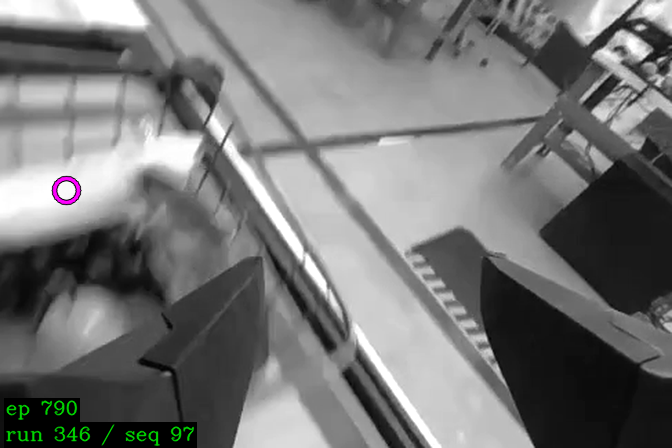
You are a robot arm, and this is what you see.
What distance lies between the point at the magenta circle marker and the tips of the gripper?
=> About 8.1 in.
